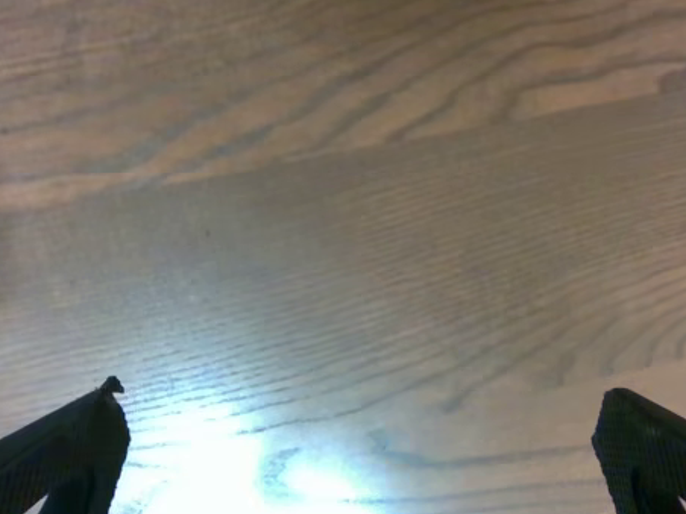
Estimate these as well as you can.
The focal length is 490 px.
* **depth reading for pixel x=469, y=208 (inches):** 12.3
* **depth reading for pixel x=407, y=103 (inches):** 12.0
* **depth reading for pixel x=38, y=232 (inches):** 11.9
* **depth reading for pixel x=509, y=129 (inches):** 12.2
